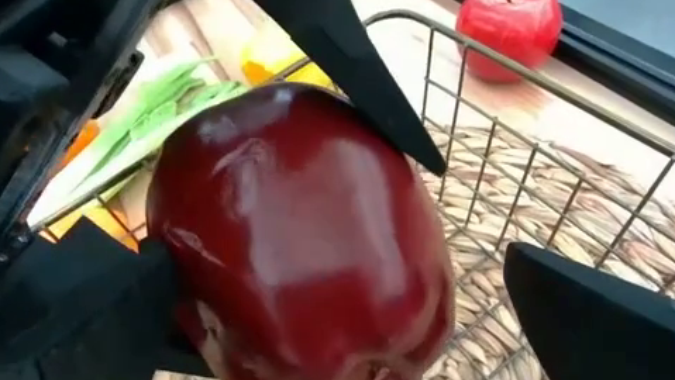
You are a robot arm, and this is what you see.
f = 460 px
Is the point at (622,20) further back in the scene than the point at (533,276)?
yes

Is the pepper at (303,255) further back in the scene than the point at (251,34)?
no

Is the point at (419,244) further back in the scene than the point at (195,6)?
no

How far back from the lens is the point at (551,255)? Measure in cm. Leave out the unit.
9.9

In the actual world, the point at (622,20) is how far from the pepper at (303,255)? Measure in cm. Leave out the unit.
181.4

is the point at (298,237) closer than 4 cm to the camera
no

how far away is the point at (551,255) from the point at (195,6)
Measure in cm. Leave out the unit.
51.4

